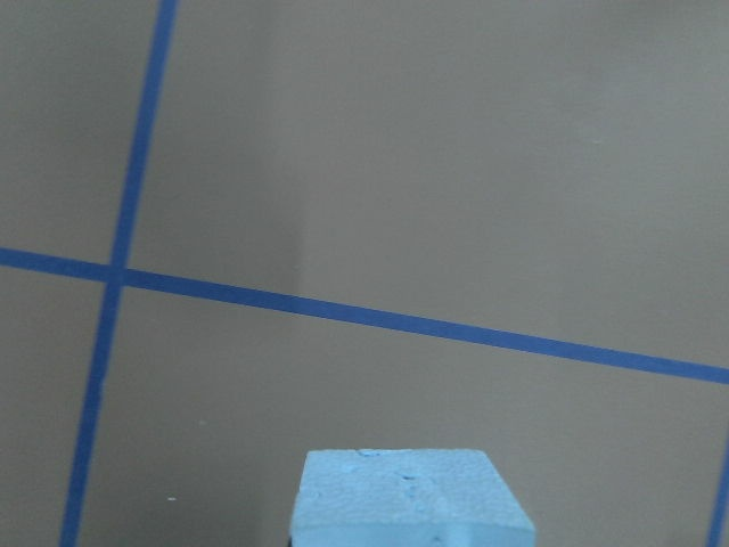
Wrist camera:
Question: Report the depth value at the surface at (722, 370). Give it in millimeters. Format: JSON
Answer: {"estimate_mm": 321}

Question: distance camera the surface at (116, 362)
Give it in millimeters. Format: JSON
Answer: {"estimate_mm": 296}

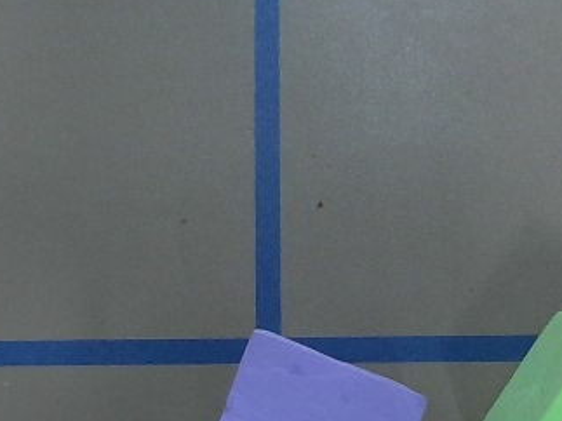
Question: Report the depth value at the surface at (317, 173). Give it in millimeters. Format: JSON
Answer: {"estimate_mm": 322}

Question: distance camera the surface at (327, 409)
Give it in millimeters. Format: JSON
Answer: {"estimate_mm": 251}

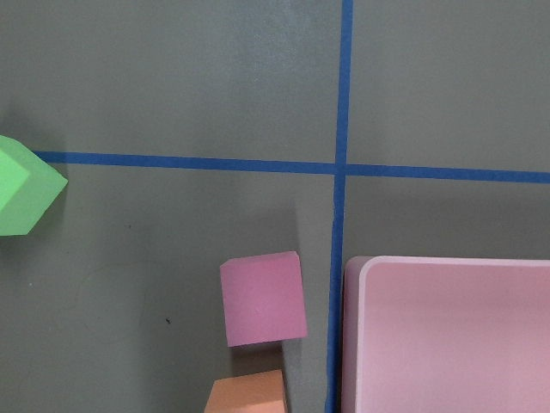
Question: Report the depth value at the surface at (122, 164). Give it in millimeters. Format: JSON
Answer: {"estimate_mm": 356}

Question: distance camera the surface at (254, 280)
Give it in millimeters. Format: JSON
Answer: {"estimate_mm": 292}

